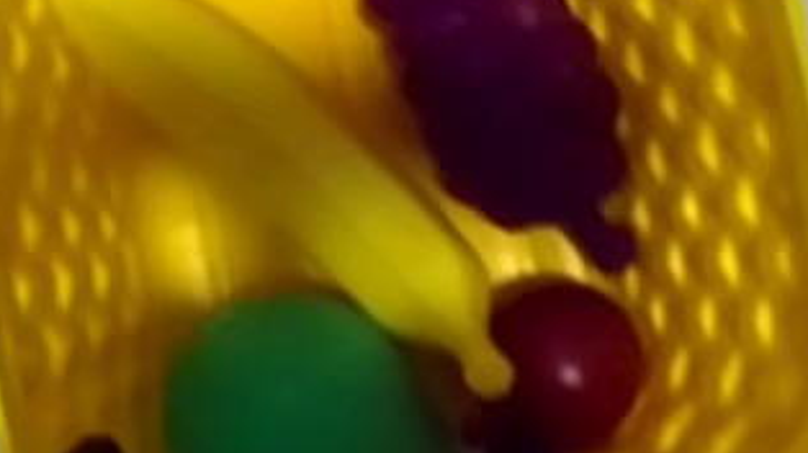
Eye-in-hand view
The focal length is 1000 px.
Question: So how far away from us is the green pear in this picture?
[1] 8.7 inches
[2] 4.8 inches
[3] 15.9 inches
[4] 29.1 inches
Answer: 1

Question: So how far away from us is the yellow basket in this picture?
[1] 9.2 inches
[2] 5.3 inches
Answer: 1

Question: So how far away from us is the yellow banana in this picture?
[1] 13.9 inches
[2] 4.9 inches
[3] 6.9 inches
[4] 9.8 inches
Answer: 4

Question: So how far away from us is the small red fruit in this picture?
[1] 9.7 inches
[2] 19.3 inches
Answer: 1

